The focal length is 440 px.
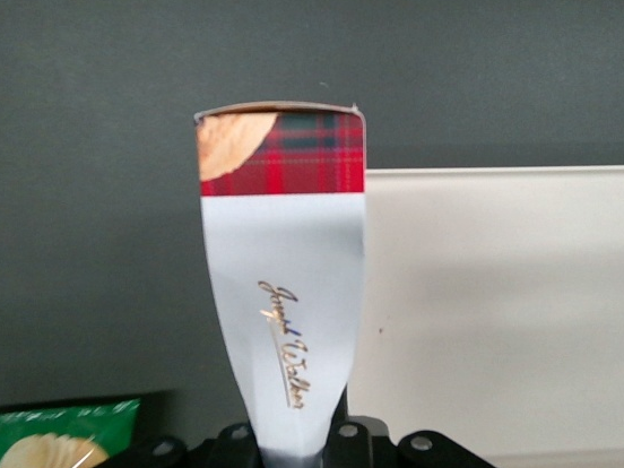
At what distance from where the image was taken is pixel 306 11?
0.33 metres

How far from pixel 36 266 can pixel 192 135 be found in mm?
159

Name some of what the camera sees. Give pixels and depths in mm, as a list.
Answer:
- box (289, 279): 121 mm

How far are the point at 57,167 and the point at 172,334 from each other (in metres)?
0.15

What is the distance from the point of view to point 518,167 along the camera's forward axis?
0.34 metres

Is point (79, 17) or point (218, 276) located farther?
point (79, 17)

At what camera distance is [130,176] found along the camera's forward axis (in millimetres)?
341

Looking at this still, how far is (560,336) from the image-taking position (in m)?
0.36

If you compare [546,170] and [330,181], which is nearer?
[330,181]

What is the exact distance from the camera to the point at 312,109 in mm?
112

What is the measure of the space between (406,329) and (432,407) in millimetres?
75

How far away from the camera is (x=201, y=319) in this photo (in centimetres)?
35.5

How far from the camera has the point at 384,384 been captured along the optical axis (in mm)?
362

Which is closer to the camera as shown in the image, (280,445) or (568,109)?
(280,445)

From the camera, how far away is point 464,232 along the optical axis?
1.140 feet

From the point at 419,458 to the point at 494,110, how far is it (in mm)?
307

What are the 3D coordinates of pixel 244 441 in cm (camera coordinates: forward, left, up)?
(11.2, 1.7, -5.4)

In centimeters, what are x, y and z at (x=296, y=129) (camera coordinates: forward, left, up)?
(11.3, 0.4, 2.7)
